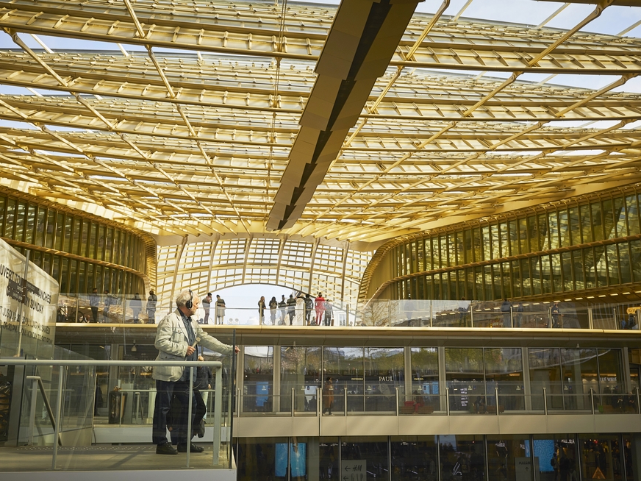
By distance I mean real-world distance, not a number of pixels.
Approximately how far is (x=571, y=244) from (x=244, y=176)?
19454 millimetres

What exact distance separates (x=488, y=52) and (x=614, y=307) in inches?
733

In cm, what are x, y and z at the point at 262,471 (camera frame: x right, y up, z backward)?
(-243, -974, -2752)

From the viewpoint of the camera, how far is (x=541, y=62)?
17.4 meters

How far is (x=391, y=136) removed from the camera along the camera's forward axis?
24.2 metres

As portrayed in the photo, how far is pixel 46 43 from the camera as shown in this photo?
20385 millimetres

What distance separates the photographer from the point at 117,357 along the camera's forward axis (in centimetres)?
814

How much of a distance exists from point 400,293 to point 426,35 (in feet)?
117

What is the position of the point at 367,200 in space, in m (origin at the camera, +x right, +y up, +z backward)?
(2.81, 2.38, -38.57)

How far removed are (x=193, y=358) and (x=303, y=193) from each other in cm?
1642

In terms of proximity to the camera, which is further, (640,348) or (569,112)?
(640,348)

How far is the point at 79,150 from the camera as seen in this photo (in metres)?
26.9

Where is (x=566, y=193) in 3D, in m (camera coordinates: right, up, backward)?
(14.22, 2.70, -37.37)

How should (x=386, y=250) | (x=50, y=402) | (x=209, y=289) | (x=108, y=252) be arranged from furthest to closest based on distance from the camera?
1. (x=209, y=289)
2. (x=386, y=250)
3. (x=108, y=252)
4. (x=50, y=402)

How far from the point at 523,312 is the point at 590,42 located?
15.5 metres

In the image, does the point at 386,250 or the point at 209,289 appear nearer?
the point at 386,250

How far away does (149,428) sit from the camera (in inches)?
289

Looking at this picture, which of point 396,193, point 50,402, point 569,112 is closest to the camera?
point 50,402

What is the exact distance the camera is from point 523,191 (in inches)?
1387

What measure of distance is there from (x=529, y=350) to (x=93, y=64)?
2486 cm

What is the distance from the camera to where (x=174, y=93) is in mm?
20515

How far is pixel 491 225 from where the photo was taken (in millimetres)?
42911

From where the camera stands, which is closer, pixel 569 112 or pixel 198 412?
pixel 198 412
